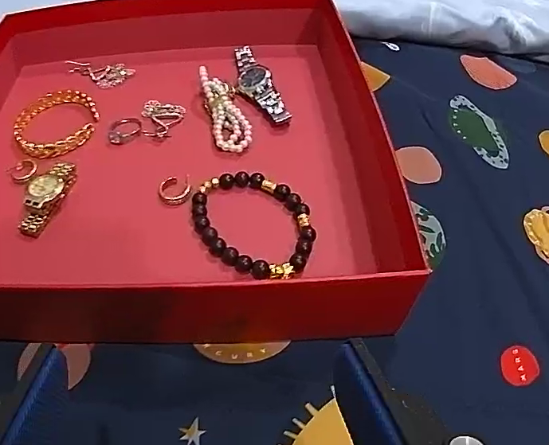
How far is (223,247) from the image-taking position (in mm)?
233

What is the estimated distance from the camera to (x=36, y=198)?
23.7cm

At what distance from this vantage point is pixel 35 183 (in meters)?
0.24

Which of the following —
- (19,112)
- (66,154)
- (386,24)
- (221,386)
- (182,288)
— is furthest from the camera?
(386,24)

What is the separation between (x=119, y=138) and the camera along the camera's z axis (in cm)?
28.2

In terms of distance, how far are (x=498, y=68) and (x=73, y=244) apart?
0.33m

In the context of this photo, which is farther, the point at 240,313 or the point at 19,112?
the point at 19,112

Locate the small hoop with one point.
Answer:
(172,189)

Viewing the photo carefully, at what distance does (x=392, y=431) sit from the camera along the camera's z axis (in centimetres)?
8.4

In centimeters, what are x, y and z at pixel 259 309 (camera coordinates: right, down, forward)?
(-0.5, 3.2, 18.3)

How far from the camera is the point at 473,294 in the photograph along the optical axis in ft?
0.74

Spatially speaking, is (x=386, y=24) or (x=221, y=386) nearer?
(x=221, y=386)

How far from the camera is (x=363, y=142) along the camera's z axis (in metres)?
0.26

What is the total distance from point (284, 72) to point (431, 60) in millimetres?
116

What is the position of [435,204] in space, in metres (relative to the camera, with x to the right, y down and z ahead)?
(0.088, -0.010, 0.260)

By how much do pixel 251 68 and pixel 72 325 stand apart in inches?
8.02

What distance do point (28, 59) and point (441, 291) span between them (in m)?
0.33

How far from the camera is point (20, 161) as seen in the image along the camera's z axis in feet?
0.90
